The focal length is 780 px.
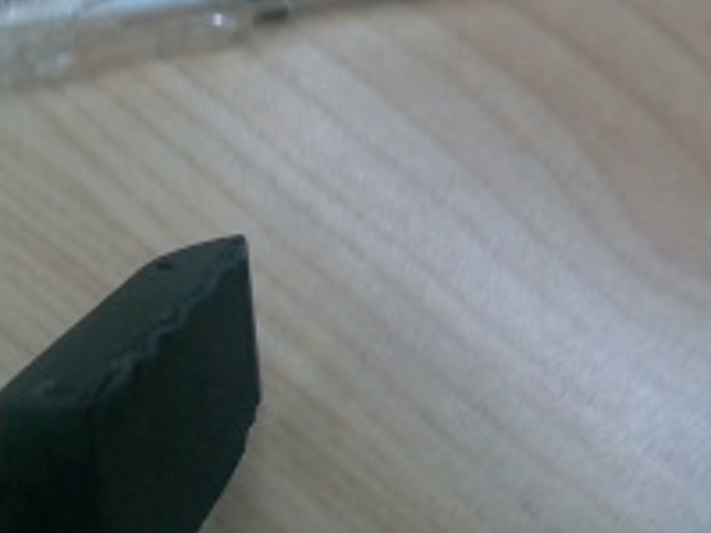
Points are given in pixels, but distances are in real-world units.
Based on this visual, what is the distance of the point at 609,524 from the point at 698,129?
0.063 meters

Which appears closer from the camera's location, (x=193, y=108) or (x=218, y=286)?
(x=218, y=286)

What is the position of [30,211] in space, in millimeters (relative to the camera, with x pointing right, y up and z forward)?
(-51, 9, 133)

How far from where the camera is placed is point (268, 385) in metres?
0.115

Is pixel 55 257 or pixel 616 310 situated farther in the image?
pixel 55 257

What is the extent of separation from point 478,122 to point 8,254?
76 mm

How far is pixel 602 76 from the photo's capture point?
124 millimetres

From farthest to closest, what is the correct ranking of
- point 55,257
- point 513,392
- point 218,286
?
point 55,257, point 513,392, point 218,286

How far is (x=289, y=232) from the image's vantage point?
0.124 meters

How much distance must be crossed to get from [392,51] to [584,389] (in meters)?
0.066

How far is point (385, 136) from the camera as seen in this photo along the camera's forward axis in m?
0.127

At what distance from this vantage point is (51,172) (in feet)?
0.446

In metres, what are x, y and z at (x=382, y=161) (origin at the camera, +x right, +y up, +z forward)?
(0.005, 0.017, 0.126)

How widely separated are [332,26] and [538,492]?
0.086 metres

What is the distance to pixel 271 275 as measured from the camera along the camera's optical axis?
0.122m

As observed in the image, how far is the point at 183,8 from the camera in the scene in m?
0.136

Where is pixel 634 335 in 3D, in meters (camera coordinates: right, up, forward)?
(0.040, -0.010, 0.107)

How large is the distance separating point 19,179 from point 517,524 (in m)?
0.096

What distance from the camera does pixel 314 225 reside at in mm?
123

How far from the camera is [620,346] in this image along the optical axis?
4.22 inches

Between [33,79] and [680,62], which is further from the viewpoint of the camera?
[33,79]

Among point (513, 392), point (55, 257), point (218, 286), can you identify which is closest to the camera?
point (218, 286)
